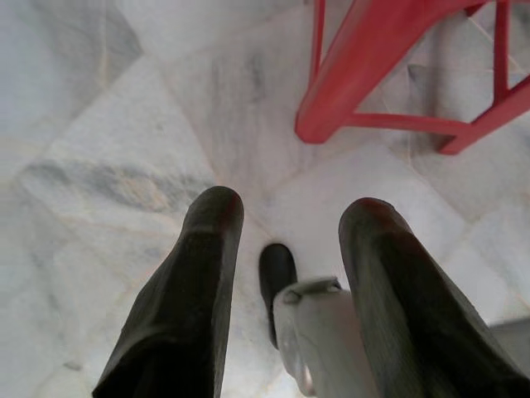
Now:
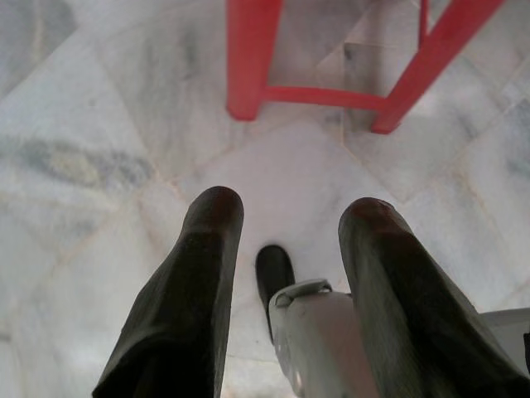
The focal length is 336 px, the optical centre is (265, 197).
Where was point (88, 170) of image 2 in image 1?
[156, 195]
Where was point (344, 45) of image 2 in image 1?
[409, 67]
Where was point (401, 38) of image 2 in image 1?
[463, 60]
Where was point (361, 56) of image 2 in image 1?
[425, 78]
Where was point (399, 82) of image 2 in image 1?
[492, 108]
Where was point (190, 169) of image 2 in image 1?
[260, 193]
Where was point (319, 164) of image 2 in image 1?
[388, 186]
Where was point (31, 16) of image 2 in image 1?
[98, 42]
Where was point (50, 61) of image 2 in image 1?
[115, 86]
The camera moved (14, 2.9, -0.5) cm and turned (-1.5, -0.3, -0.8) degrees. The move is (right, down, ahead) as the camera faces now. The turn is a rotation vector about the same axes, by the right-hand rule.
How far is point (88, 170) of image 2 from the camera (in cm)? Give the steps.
Match in image 1: (156, 195)
Lens distortion: small
Corrected for the turn = (156, 195) rotated by (1.5, 0.3, 0.8) degrees = (158, 185)
Shift in x = 158 - 88 = 70 px
Pixels from centre = 158 - 265 = -107 px
Depth = (focal length * move right - pixels from centre * move ahead) / shift = (336 * 14 - (-107) * (-0.5)) / 70 = (4704 - 53.5) / 70 = 4650.5 / 70 = 66.4 cm
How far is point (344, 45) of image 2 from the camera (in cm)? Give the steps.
Match in image 1: (409, 67)
Lens distortion: small
Corrected for the turn = (409, 67) rotated by (1.5, 0.3, 0.8) degrees = (415, 59)
Shift in x = 415 - 344 = 71 px
Pixels from centre = 415 - 265 = 150 px
Depth = (focal length * move right - pixels from centre * move ahead) / shift = (336 * 14 - 150 * (-0.5)) / 71 = (4704 - (-75)) / 71 = 4779 / 71 = 67.3 cm
